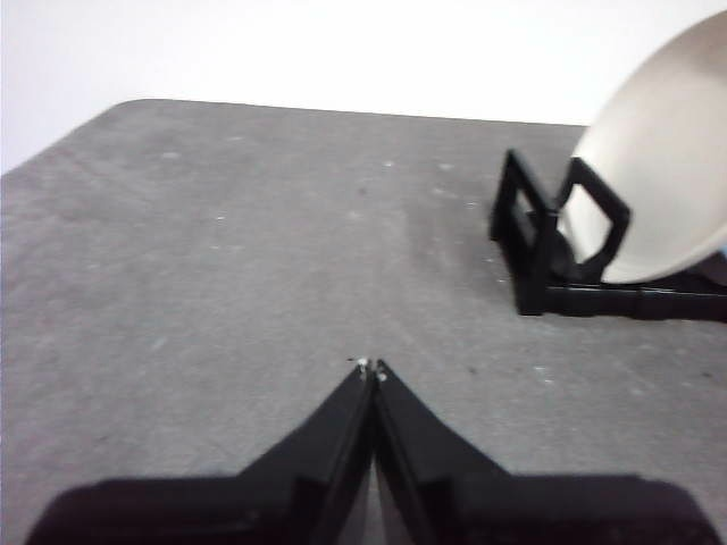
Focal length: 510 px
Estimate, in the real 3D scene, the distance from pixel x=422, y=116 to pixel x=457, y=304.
Approximately 458 millimeters.
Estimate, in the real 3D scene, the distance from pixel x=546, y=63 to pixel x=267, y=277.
Approximately 561 millimeters.
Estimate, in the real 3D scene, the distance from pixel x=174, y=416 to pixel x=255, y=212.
Approximately 230 millimeters.
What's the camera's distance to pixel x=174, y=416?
It's about 266 millimeters away.
